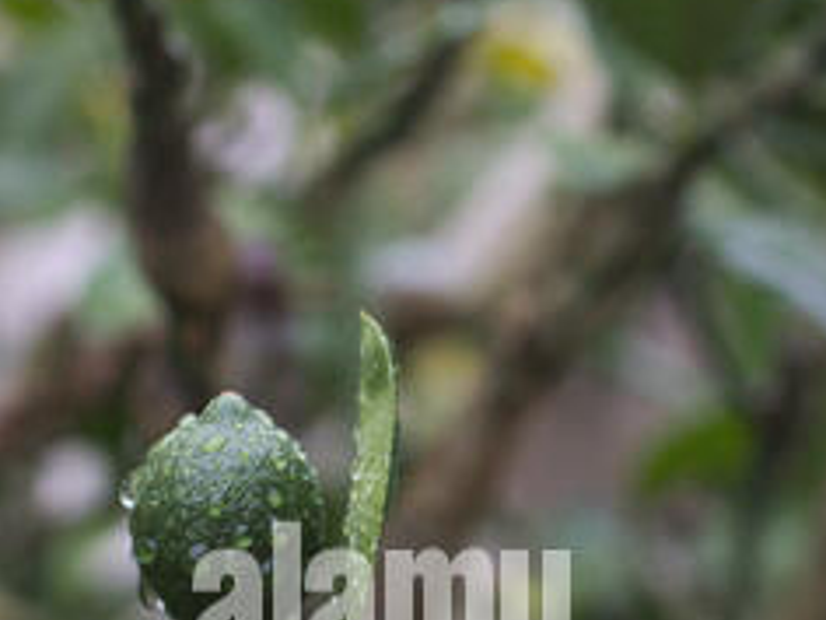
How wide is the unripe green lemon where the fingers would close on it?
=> 0.9in
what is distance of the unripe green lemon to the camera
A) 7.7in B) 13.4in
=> B
